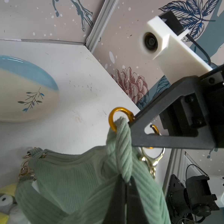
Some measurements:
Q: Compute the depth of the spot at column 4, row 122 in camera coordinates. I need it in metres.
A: Maybe 0.314 m.
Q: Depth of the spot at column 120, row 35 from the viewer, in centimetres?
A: 66.0 cm.
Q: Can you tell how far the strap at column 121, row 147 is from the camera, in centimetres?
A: Approximately 9.2 cm.
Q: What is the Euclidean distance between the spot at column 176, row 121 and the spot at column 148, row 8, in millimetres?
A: Close to 617 mm.
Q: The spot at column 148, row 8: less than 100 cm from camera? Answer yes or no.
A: Yes.
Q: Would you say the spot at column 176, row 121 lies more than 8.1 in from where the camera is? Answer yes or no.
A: No.
